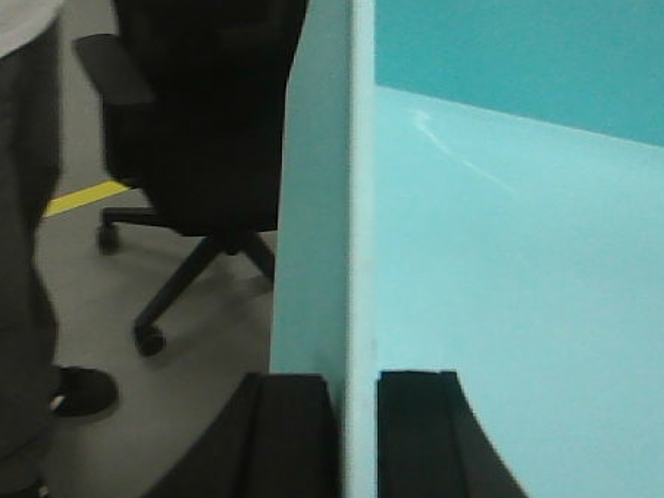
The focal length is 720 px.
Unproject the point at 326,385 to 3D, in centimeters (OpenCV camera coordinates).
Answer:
(-0.1, 2.1, 11.2)

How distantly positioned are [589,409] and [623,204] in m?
0.08

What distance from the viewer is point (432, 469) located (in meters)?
0.09

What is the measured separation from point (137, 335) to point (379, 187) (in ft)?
4.34

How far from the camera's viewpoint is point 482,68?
0.25 metres

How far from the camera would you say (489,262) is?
23.5 cm

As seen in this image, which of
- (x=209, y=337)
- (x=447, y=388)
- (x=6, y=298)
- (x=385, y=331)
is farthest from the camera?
(x=209, y=337)

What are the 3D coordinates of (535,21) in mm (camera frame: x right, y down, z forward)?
(66, -73, 230)

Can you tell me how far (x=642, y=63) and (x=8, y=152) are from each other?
2.360 feet

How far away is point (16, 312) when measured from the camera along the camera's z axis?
0.93 metres

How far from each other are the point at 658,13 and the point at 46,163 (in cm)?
87.1

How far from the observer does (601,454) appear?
0.707 feet

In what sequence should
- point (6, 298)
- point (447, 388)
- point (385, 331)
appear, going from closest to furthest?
point (447, 388), point (385, 331), point (6, 298)

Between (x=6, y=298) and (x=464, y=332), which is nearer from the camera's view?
(x=464, y=332)

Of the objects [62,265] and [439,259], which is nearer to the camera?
[439,259]

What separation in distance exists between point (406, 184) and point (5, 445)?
103.9 centimetres

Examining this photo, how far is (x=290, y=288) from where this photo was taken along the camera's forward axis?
0.18 meters

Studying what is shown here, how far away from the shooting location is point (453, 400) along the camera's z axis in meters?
0.10

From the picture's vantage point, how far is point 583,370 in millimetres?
226

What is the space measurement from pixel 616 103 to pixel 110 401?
1304 mm

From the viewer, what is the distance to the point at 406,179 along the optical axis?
0.790ft

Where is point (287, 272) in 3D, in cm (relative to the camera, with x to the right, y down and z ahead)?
(-1.2, 0.6, 19.4)

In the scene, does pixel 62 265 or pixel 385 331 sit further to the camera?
pixel 62 265
